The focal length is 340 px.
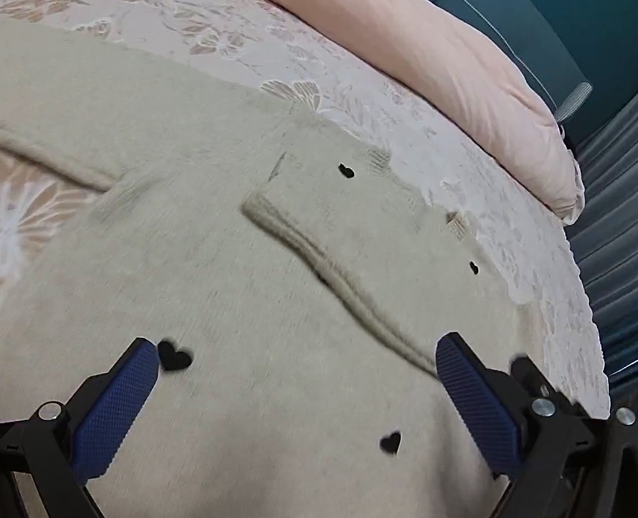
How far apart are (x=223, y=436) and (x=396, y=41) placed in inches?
29.41

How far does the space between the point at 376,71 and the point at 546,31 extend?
137.8 cm

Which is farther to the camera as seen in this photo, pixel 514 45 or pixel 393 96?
pixel 514 45

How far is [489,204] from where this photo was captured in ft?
2.13

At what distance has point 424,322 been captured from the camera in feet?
1.02

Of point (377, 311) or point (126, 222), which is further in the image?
point (377, 311)

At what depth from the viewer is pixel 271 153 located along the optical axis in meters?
0.30

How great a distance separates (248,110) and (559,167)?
4.211 feet

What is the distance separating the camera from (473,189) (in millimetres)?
619

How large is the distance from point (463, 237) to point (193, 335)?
38.9 cm

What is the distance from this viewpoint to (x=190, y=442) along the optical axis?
147 mm

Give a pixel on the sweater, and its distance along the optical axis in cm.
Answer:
(240,321), 19.7 cm

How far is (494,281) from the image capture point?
45.6 centimetres

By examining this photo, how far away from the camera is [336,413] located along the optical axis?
205mm

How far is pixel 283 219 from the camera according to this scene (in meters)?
0.26

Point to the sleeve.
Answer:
(19,99)

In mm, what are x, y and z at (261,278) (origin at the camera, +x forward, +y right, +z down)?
(223, -38, 13)

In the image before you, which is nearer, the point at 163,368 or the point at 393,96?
the point at 163,368

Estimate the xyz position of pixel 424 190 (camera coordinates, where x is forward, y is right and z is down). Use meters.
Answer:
(0.467, 0.153, -0.096)
